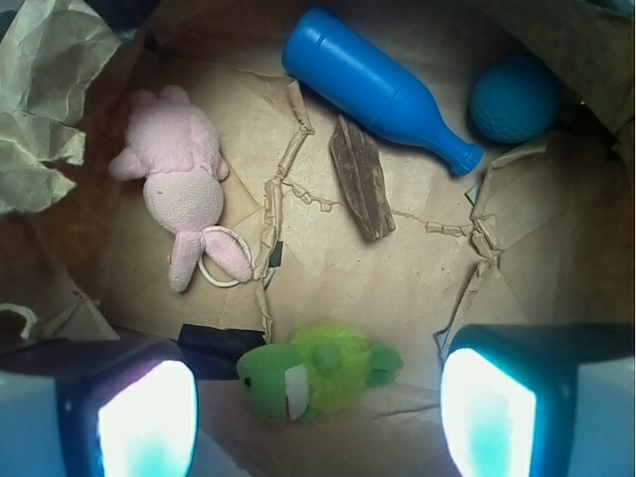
From end to end, how long is the wood chip @ (362, 178), in millimeters? Format: JSON
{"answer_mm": 66}
What's the depth to the blue bottle @ (378, 89), in millimeters? Format: JSON
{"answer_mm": 150}
